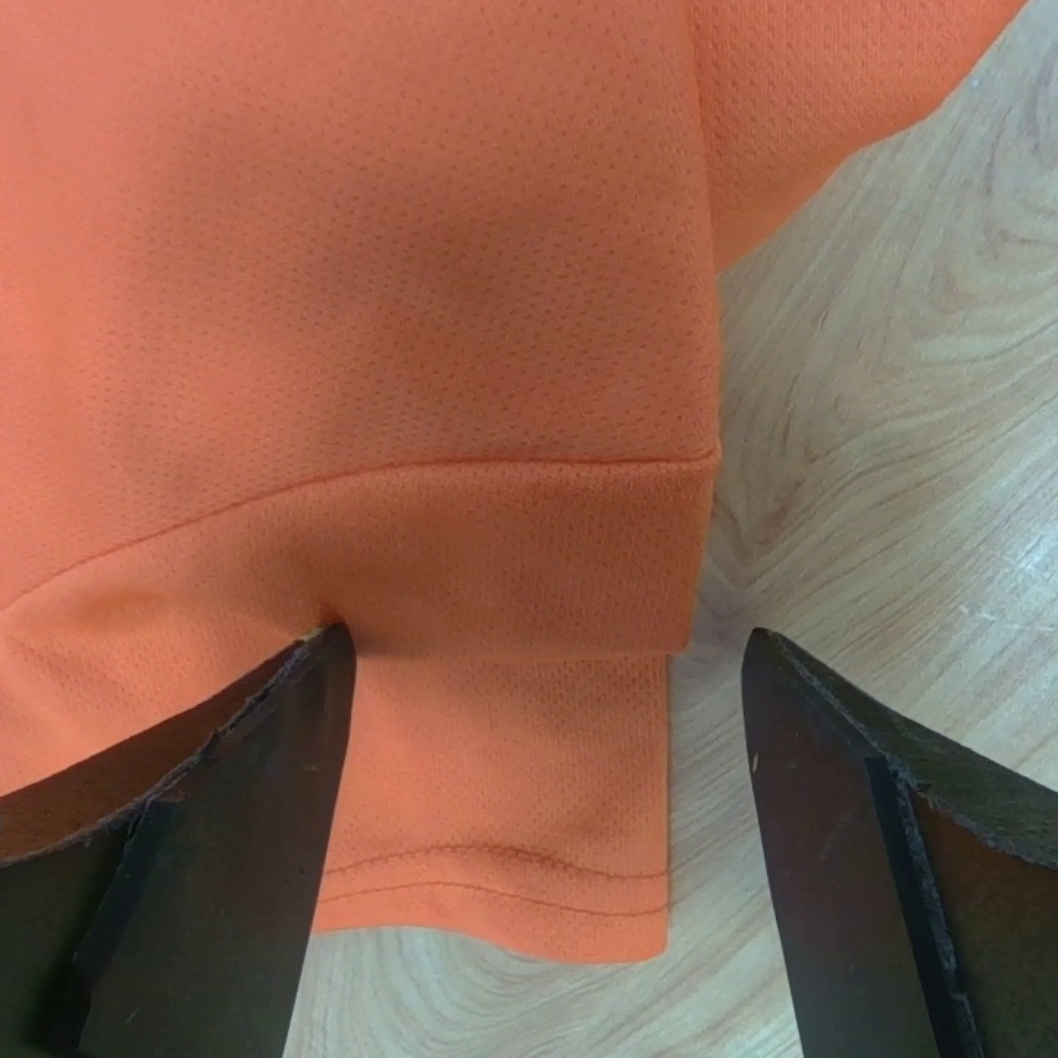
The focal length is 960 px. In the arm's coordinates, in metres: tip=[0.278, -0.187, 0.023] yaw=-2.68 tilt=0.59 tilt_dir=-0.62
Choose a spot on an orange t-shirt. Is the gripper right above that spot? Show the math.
Orange t-shirt: at (157, 318)
Spot straight below the gripper: (550, 656)
Gap right in the picture ≈ -0.055 m
Gap up in the picture ≈ 0.051 m
Picture right, in the arm's axes = (cos(yaw), sin(yaw)) = (cos(-2.68), sin(-2.68)) = (-0.895, -0.445)
Picture up, in the arm's axes = (-sin(yaw), cos(yaw)) = (0.445, -0.895)
Move = gap right × picture right + gap up × picture up = -0.055 × (-0.895, -0.445) + 0.051 × (0.445, -0.895) = (0.072, -0.021) m
Goal = tip + move = (0.278, -0.187) + (0.072, -0.021) = (0.350, -0.208) m
Distance to move = √(0.072² + (-0.021)²) = 0.075 m
Lined up (within 0.02 m)? 0.075 ≥ 0.02, so no
